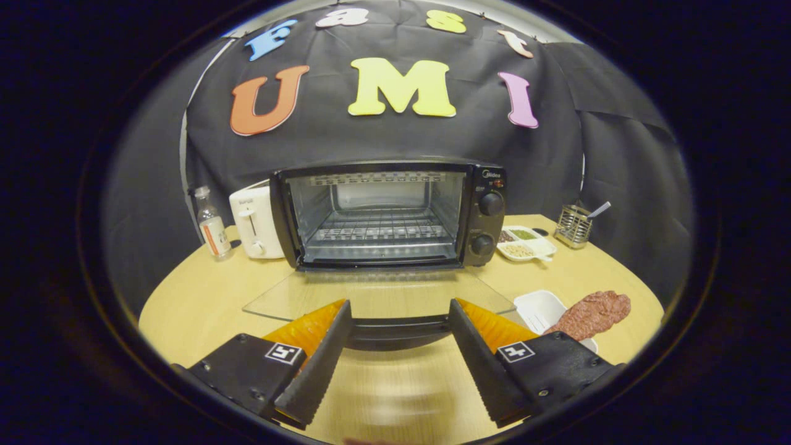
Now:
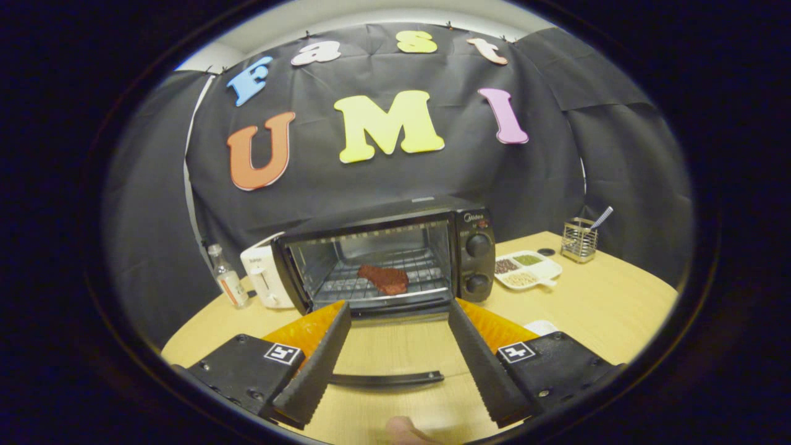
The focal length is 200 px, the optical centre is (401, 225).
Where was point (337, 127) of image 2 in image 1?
[351, 82]
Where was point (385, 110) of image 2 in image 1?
[403, 73]
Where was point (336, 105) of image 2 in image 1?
[353, 63]
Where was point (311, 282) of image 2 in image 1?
[306, 226]
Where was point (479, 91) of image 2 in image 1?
[499, 74]
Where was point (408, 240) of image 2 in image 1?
[409, 196]
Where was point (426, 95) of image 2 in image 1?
[446, 67]
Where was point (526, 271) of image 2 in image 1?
[523, 244]
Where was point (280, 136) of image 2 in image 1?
[289, 86]
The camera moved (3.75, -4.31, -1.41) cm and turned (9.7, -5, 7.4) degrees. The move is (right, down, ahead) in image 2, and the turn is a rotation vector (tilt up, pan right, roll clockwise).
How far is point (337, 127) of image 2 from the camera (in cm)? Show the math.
Match in image 1: (351, 82)
Lens distortion: too large to triangulate
Depth by eye ≈ 57.9 cm
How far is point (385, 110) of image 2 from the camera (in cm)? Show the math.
Match in image 1: (403, 73)
Lens distortion: too large to triangulate
Depth by eye ≈ 58.9 cm
